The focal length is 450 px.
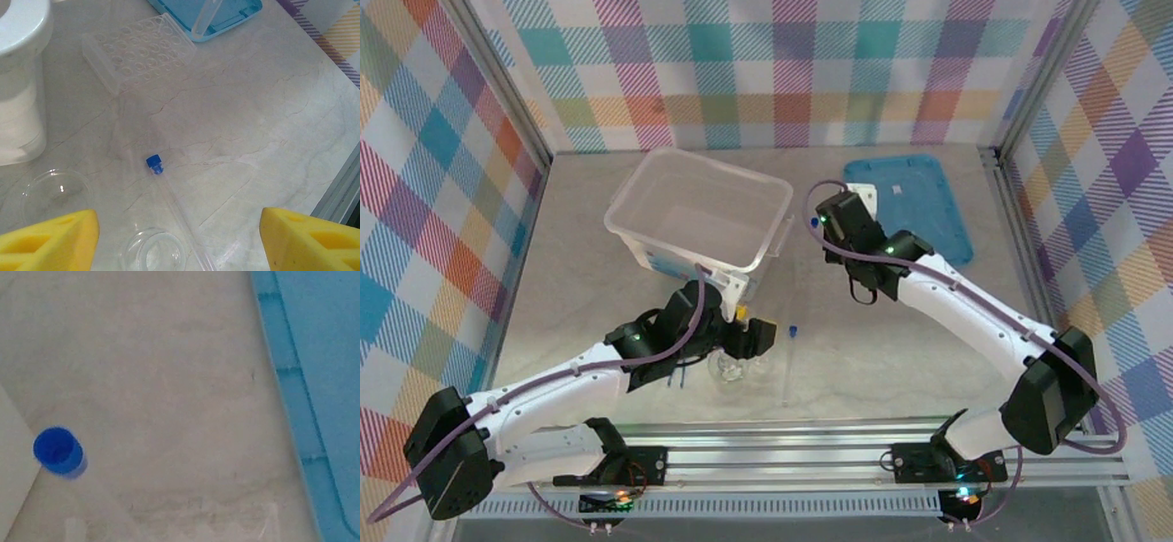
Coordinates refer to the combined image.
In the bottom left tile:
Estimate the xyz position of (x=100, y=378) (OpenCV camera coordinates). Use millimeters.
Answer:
(-63, -22, 368)

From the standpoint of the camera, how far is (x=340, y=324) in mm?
367

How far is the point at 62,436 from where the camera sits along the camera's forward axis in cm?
16.1

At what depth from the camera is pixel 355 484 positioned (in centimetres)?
30.2

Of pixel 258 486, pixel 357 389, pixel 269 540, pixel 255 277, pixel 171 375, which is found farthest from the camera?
pixel 255 277

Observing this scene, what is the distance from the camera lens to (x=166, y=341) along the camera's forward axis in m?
0.380

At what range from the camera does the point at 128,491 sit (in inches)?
12.60

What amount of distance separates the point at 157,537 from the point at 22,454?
0.344 feet

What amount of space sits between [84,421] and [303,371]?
0.173 m

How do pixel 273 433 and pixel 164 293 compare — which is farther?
pixel 164 293

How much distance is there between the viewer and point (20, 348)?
388 millimetres

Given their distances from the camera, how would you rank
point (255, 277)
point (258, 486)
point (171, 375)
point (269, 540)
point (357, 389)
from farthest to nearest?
point (255, 277) → point (171, 375) → point (357, 389) → point (258, 486) → point (269, 540)

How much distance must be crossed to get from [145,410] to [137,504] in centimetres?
7.5

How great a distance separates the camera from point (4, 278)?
1.402 feet

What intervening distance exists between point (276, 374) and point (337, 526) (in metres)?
0.126

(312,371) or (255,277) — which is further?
(255,277)

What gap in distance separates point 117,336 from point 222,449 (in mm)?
134

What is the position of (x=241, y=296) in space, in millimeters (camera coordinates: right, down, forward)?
(53, -92, 395)

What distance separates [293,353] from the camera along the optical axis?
1.179 ft

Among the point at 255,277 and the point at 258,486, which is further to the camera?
the point at 255,277

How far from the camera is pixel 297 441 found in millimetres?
322

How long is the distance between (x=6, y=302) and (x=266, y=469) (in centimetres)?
27.0

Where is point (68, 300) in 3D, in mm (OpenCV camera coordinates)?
(-97, -91, 409)
